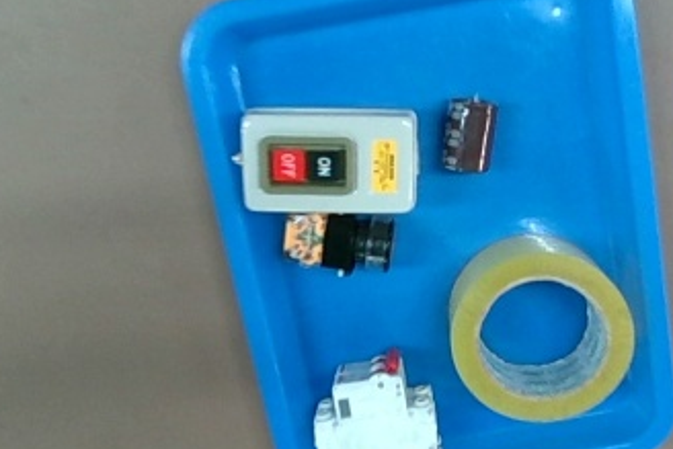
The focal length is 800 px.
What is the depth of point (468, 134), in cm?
47.3
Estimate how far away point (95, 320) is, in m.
0.527
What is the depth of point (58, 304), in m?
0.524
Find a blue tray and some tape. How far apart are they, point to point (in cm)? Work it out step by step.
Blue tray: pixel (524, 27), depth ≈ 48.3 cm
Tape: pixel (561, 390), depth ≈ 50.2 cm
Offset in the image plane ≈ 22.5 cm
Depth offset = 50.2 − 48.3 = 1.9 cm
Distance = √(offset in the image plane² + depth offset²) = √(22.5² + 1.9²) = 22.6 cm
